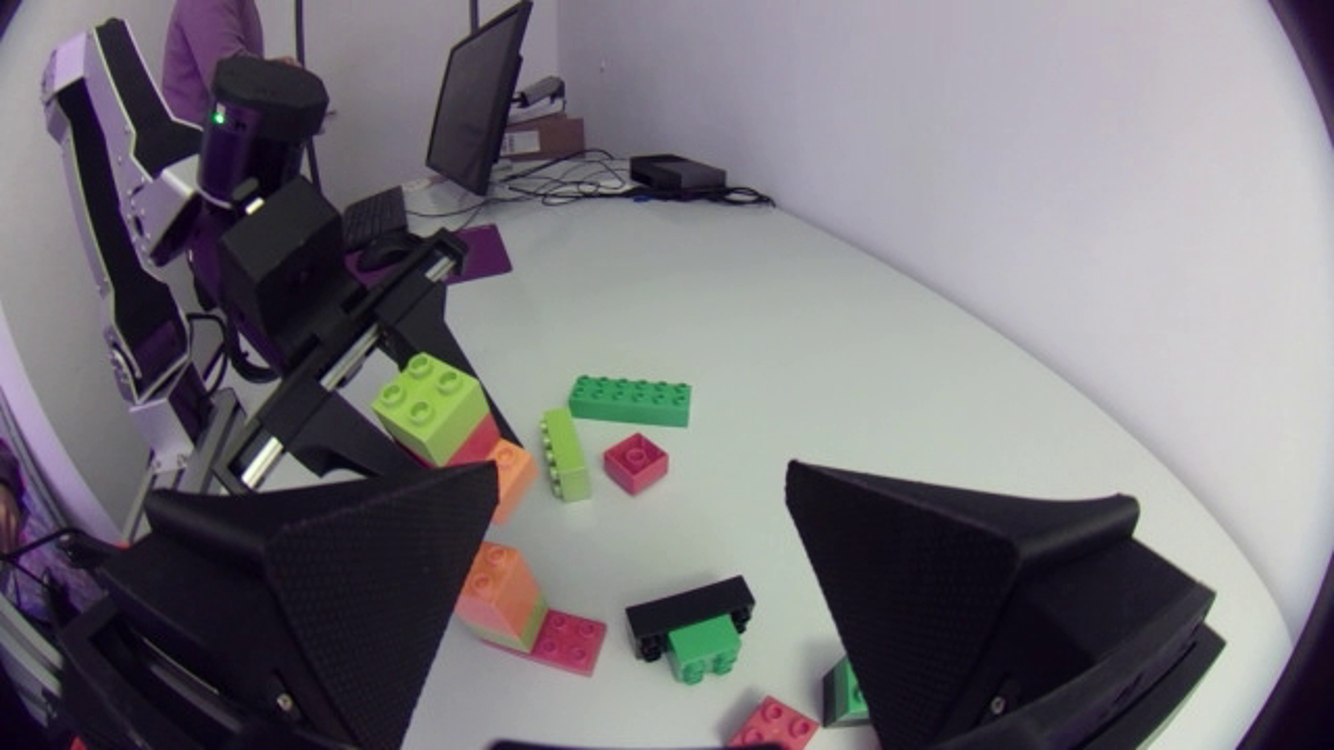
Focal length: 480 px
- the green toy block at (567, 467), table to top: 0.032 m.
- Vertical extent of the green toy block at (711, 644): 0.032 m.
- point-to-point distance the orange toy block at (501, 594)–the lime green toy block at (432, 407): 0.089 m.
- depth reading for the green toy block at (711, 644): 0.192 m.
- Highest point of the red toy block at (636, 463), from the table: 0.023 m.
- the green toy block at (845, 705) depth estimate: 0.156 m.
